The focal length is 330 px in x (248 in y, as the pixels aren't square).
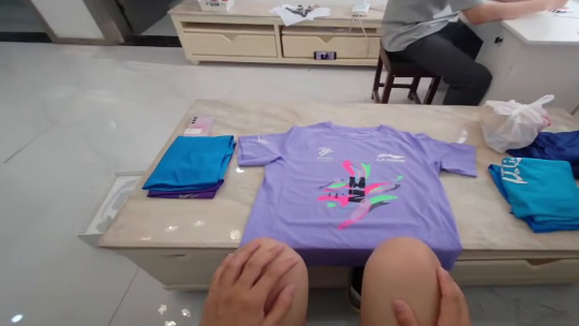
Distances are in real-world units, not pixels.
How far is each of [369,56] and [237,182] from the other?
1856mm

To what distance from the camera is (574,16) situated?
1.12 meters

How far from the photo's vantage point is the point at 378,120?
3.622 feet

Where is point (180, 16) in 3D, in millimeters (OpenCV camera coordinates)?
(-654, -1195, 2151)

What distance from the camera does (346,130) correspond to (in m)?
1.02

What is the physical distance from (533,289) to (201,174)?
1126 mm

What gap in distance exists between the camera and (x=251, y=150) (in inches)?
37.94

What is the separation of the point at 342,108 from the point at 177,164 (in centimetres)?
58.0

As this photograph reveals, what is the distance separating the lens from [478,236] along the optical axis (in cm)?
68.7

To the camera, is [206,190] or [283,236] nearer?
[283,236]

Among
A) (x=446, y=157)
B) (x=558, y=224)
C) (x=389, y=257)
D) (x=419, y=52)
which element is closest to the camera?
(x=389, y=257)

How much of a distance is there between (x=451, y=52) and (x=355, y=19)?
3.173ft

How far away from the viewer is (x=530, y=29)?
3.476ft

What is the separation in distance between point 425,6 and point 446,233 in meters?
1.23

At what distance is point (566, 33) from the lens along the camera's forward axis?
1.02 metres

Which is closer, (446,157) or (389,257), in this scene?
(389,257)

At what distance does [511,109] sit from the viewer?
85.3 cm

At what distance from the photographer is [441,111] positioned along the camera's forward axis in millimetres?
1072

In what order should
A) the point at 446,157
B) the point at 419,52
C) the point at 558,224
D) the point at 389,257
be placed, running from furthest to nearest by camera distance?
the point at 419,52, the point at 446,157, the point at 558,224, the point at 389,257

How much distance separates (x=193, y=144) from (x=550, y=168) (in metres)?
0.95

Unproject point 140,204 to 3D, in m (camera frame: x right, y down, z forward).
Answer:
(-0.341, 0.127, 0.841)

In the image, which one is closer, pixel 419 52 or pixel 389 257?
pixel 389 257

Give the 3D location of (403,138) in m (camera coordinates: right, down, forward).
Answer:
(0.346, -0.098, 0.972)
